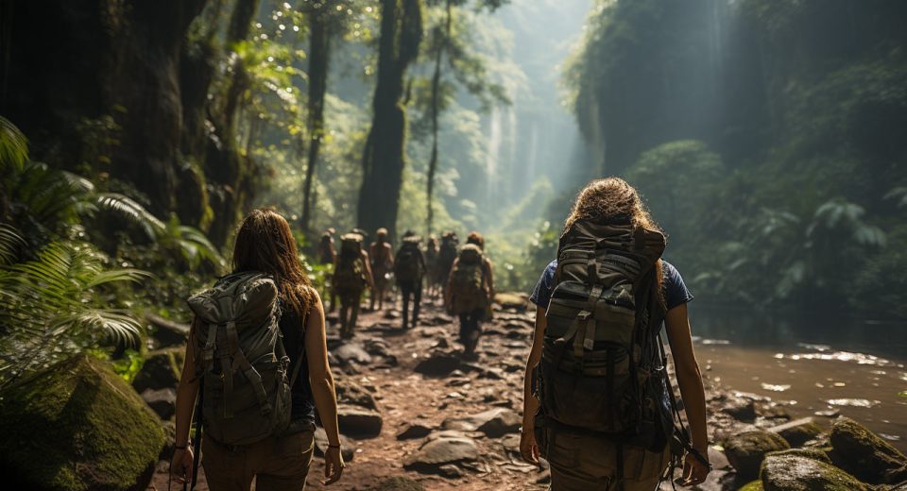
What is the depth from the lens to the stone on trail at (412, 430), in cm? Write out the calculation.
Edges: (396, 434), (433, 429)
True size across the view ≈ 40.9 cm
Apparent size = √((433 − 396)² + (434 − 429)²) = 37 px
Focal length ≈ 560 px
Distance from the camera = focal length × true size ÷ apparent size = 560 × 40.9 ÷ 37 = 619.0 cm
